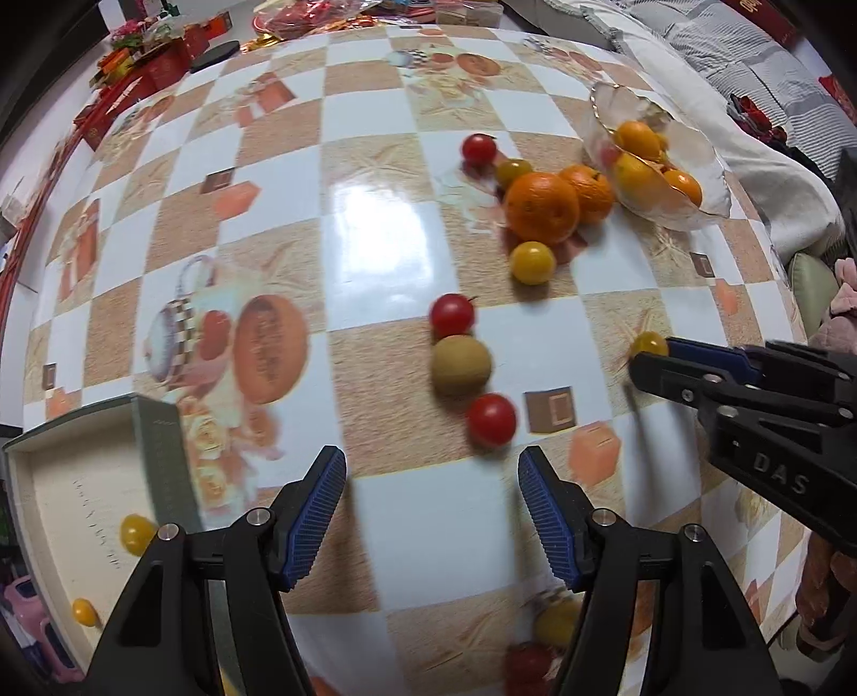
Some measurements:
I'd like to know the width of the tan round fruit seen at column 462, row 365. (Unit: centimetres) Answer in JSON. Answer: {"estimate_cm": 2.4}
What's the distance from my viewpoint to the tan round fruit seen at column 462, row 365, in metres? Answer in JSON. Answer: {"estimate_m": 0.126}
